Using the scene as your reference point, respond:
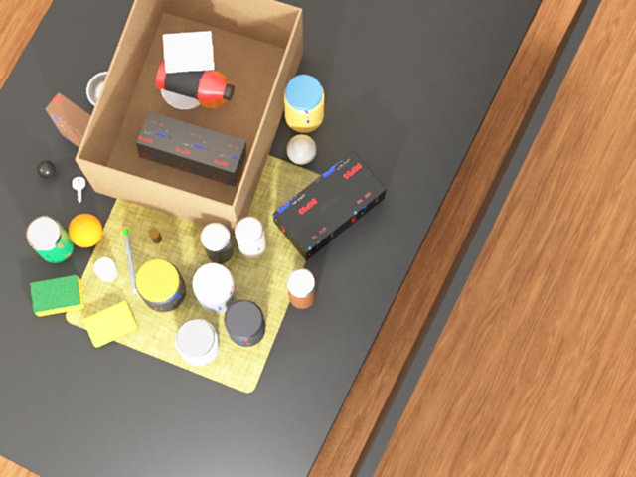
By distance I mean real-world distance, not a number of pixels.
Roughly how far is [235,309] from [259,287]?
0.132 meters

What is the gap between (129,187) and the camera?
7.666ft

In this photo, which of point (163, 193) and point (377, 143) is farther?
point (377, 143)

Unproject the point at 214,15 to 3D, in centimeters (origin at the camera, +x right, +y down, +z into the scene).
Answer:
(-20.5, -44.0, 248.3)

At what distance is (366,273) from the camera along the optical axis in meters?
2.441

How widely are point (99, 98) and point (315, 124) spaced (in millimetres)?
434

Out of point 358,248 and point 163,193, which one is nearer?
point 163,193

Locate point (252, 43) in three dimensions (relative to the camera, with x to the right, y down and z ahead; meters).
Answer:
(-0.131, -0.394, 2.540)

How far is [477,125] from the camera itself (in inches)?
98.78

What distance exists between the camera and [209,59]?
2356 millimetres

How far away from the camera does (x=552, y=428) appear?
3.258m

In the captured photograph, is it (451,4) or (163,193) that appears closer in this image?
(163,193)

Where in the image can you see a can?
(50,239)

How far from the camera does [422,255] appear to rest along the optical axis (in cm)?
335.9

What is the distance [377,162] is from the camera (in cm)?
249.1

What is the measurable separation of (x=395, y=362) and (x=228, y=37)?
1116 mm

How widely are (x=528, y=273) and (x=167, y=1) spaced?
133.8 centimetres

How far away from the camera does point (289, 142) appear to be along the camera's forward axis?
245.2cm
